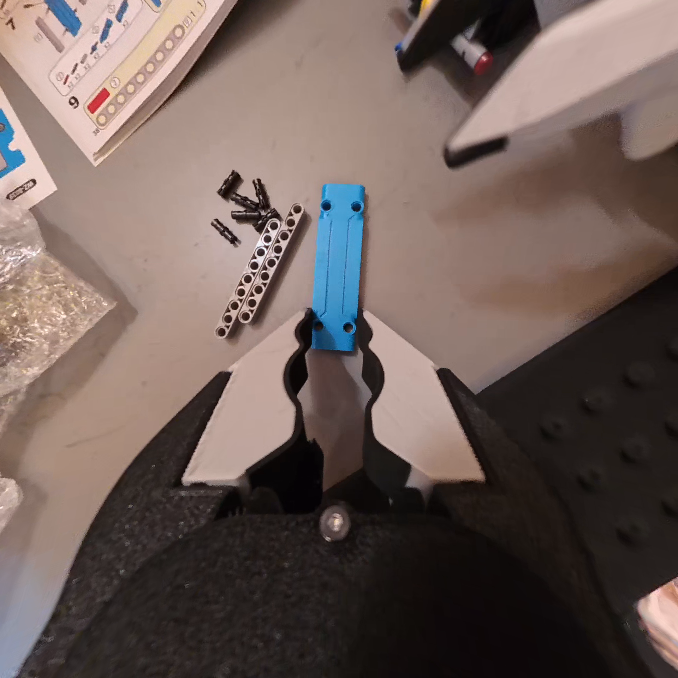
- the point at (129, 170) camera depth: 16.8 cm
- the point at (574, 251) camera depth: 14.9 cm
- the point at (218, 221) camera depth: 15.9 cm
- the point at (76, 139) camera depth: 17.0 cm
